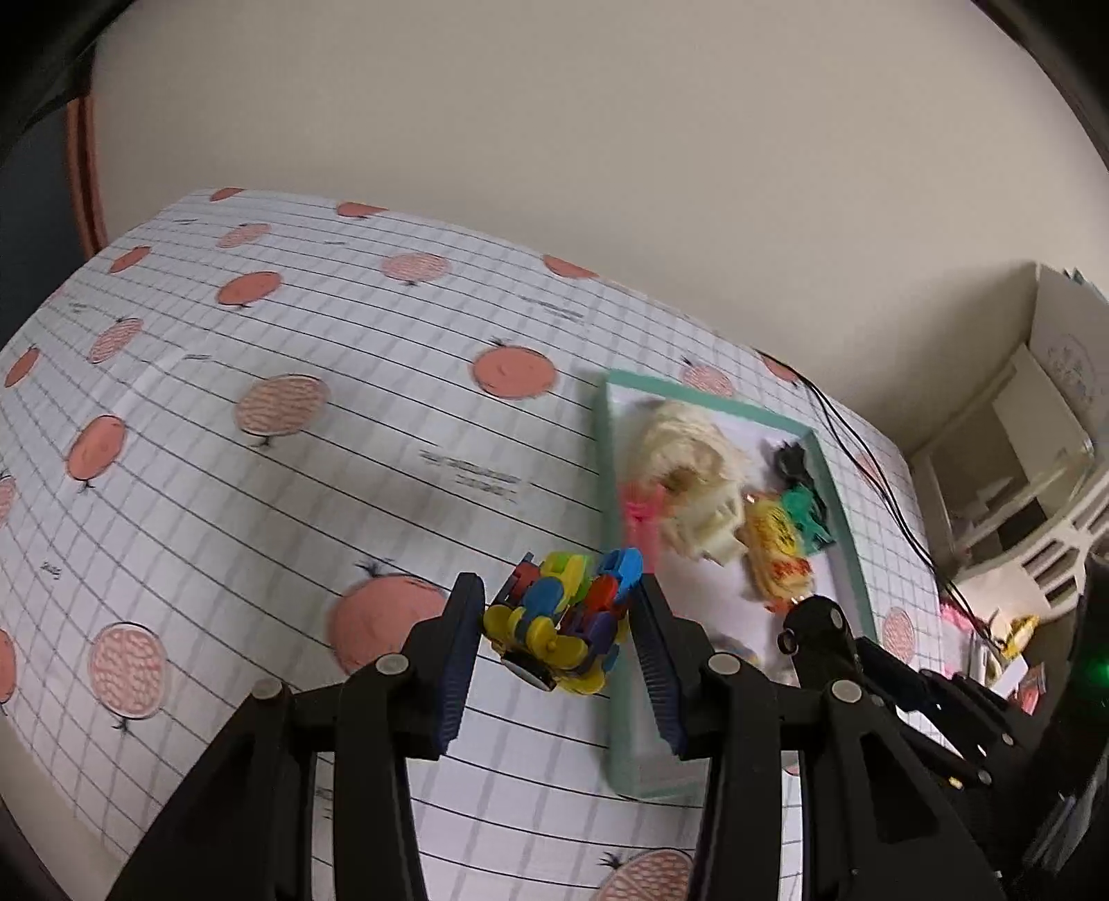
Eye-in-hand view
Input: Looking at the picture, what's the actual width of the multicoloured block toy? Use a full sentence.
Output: The true width of the multicoloured block toy is 1.4 inches.
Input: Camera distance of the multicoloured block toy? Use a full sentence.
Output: The camera sees the multicoloured block toy at a depth of 3.9 inches.
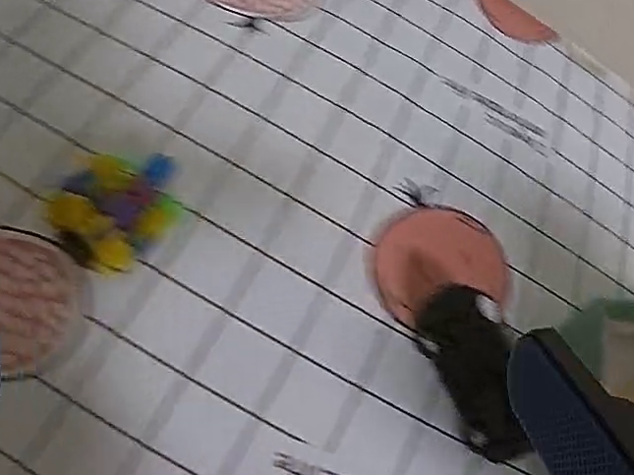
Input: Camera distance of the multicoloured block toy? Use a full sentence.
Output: The camera sees the multicoloured block toy at a depth of 7.5 inches.
